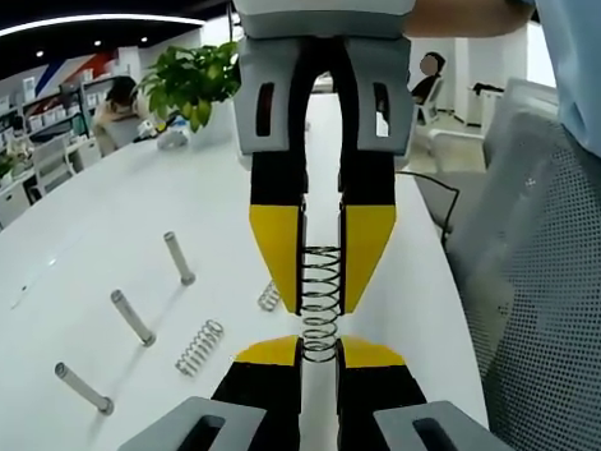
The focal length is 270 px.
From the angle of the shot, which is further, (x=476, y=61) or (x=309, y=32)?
(x=476, y=61)

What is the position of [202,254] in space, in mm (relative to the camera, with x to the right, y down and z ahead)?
(-115, 35, 299)

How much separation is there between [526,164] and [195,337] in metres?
0.315

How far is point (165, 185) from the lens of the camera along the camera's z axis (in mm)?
515

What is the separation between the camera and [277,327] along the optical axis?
8.09 inches

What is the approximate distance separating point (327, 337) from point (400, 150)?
0.089m

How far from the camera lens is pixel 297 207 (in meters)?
0.106

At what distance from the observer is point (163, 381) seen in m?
0.164

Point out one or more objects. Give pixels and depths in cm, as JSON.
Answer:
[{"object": "pins", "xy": [133, 318], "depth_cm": 17.9}]

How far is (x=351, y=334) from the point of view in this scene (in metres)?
0.192

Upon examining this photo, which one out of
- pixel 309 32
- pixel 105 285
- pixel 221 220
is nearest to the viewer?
pixel 309 32

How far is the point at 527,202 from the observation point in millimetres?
171

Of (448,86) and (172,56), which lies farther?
(448,86)

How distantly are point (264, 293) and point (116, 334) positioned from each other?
0.158 m

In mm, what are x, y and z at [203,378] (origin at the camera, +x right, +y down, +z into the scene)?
(-74, 113, 168)

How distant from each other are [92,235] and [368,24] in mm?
494

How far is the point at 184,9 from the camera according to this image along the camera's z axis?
3.672m

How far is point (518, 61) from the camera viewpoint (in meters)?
2.566
